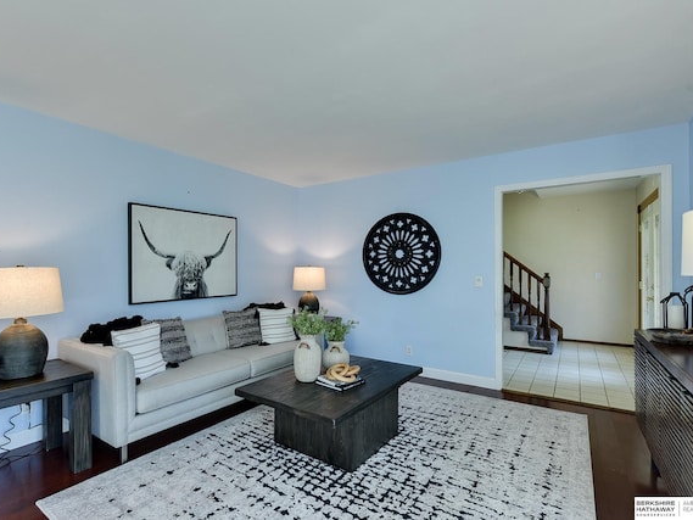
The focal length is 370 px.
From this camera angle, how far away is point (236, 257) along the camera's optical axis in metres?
4.35

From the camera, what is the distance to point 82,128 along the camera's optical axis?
2.97 metres

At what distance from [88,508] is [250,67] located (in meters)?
2.60

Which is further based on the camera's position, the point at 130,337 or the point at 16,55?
the point at 130,337

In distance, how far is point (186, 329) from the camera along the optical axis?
11.5 ft

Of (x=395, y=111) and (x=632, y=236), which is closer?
(x=395, y=111)

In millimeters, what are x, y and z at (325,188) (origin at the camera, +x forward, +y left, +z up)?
(5121, 294, 1000)

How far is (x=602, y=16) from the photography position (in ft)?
5.82

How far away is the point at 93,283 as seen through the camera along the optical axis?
9.98ft

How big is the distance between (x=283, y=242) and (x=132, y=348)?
268cm

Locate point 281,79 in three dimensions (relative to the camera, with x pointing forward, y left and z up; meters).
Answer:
(2.30, 0.41, 1.13)

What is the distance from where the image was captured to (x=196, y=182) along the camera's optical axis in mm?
3926

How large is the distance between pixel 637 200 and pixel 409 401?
529 cm

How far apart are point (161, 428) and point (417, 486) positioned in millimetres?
1836

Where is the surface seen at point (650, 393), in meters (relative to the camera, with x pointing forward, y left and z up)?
(2.28, -1.82, -0.80)

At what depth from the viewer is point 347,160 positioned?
4.06 m

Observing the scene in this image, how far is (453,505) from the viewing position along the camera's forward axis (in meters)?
2.00

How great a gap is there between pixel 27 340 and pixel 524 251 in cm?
710

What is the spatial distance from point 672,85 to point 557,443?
2.54 metres

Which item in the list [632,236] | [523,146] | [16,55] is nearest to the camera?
[16,55]

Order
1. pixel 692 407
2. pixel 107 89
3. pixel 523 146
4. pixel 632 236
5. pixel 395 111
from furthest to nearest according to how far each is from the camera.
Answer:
pixel 632 236
pixel 523 146
pixel 395 111
pixel 107 89
pixel 692 407

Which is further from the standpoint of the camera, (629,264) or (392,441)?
(629,264)

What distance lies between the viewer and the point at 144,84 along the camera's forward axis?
7.56 feet
